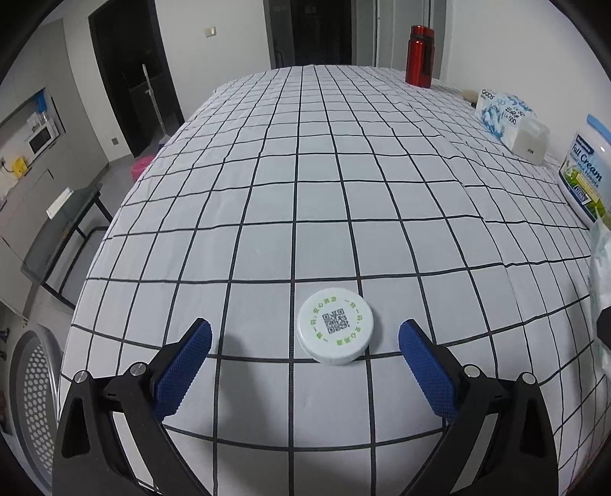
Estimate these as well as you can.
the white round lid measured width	1.5 inches.
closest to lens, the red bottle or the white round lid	The white round lid.
